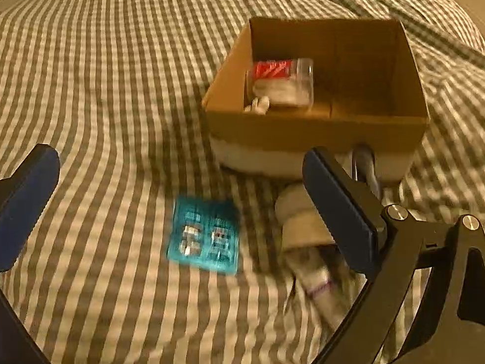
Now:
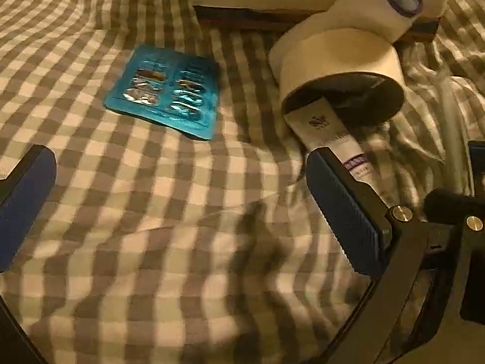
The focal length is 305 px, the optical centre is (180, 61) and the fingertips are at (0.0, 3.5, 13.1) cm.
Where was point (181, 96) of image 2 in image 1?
[216, 243]
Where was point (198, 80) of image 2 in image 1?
[225, 226]
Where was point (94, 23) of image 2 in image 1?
[135, 167]
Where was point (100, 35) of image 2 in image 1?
[147, 187]
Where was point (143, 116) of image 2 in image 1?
[193, 264]
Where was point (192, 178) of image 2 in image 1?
[229, 304]
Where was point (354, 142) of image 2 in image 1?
[327, 270]
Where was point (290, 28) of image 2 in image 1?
[292, 186]
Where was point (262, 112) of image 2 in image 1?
[268, 249]
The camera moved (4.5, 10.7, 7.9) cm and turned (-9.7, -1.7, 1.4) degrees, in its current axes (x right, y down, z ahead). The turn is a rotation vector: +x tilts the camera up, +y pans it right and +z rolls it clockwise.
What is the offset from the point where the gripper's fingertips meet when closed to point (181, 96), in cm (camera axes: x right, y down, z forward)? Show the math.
Same point in image 1: (216, 243)
Lens distortion: too large to triangulate
Depth by eye ≈ 20.2 cm
Right of the camera = (x − centre x) × depth ÷ focal length = (181 − 180) × 20.2 ÷ 305 = 0.1 cm
Down from the camera = (y − centre y) × depth ÷ focal length = (96 − 61) × 20.2 ÷ 305 = 2.3 cm
Offset = (right, down, depth) − fingertips = (0.1, 2.3, 20.2) − (0.0, 3.5, 13.1) = (0.1, -1.2, 7.1) cm
If I closed now, would that point be between the fingertips? no
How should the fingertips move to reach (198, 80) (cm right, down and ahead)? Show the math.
Same point in image 1: (225, 226)
Lens distortion: too large to triangulate
Depth by eye ≈ 22.4 cm
Right of the camera = (x − centre x) × depth ÷ focal length = (198 − 180) × 22.4 ÷ 305 = 1.3 cm
Down from the camera = (y − centre y) × depth ÷ focal length = (80 − 61) × 22.4 ÷ 305 = 1.4 cm
Offset = (right, down, depth) − fingertips = (1.3, 1.4, 22.4) − (0.0, 3.5, 13.1) = (1.3, -2.1, 9.3) cm
If I closed now, would that point be between the fingertips? no
